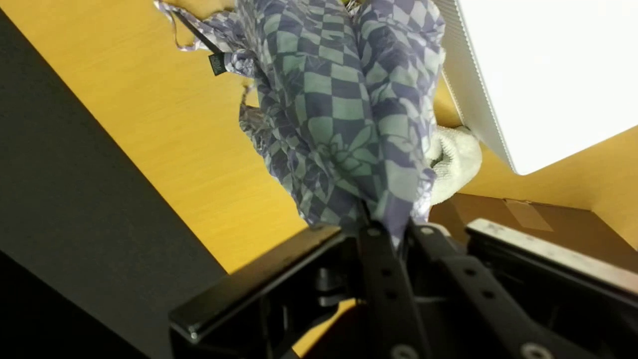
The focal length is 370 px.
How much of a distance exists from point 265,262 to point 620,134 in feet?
2.65

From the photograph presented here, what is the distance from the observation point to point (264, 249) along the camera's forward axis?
0.79m

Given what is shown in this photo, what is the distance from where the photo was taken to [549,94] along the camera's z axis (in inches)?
17.36

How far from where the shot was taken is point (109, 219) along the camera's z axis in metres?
0.70

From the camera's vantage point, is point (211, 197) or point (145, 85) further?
point (211, 197)

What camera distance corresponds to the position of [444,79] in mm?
588

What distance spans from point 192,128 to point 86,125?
0.17m

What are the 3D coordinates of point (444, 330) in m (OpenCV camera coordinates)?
(0.031, 0.037, 0.090)

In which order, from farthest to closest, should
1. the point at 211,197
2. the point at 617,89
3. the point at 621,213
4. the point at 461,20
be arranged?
the point at 621,213 > the point at 211,197 > the point at 617,89 > the point at 461,20

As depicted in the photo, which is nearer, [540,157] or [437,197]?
[540,157]

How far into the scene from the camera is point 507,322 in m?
0.08

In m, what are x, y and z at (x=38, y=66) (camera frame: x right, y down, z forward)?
(-0.410, -0.166, 0.534)

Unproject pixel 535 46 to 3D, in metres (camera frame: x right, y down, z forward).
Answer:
(0.239, -0.148, 0.405)

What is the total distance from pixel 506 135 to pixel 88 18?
582 mm

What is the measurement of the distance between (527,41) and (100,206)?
0.73 metres

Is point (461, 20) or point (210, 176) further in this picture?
point (210, 176)

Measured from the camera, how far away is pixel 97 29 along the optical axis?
51.4cm

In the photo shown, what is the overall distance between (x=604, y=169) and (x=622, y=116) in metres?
0.30

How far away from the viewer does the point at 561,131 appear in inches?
18.68

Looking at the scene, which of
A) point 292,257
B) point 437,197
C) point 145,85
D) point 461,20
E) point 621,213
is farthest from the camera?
point 621,213

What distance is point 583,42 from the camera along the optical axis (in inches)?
16.07

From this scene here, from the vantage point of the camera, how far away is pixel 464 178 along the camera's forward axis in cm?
62.9

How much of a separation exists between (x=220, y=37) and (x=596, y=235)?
0.76m
